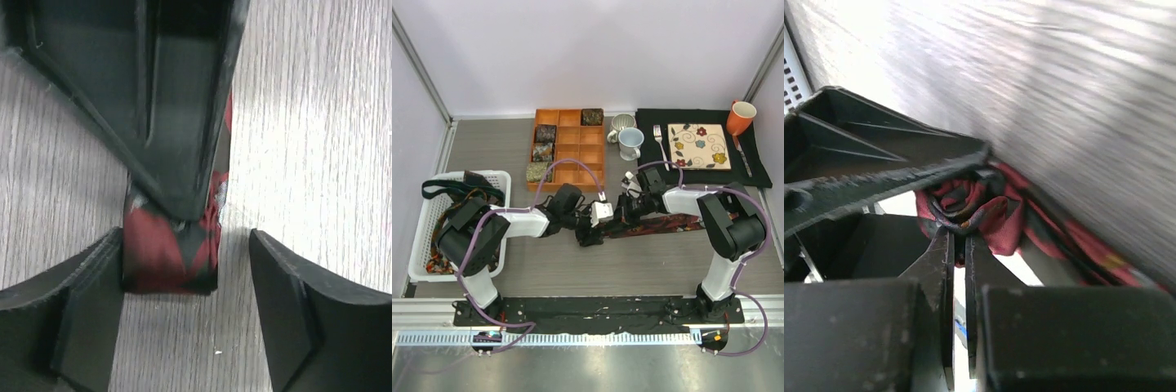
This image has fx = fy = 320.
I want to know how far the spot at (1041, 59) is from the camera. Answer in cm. I'd estimate 10.2 cm.
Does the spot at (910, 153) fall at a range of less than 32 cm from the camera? yes
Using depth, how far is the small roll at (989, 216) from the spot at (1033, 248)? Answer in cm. Estimated: 2.8 cm.
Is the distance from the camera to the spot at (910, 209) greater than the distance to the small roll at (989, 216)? yes
